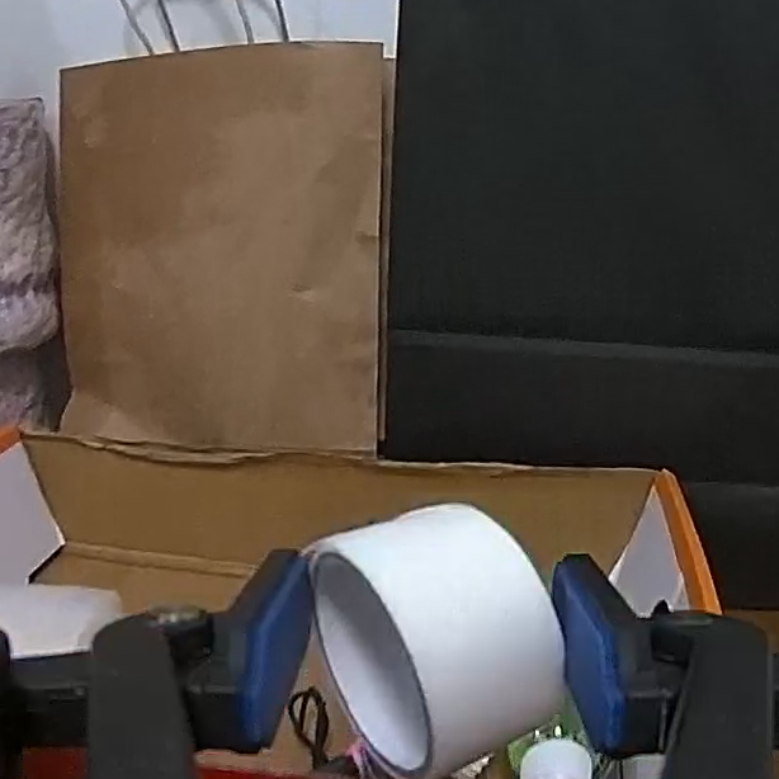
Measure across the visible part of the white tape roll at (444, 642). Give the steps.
Real span ≈ 3.9 cm
Edge pixels: (399, 515), (481, 759)
Span in the image = √((481 - 399)² + (759 - 515)²) = 257 px
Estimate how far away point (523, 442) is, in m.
0.44
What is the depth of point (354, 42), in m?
0.48
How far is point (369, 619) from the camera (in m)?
0.14
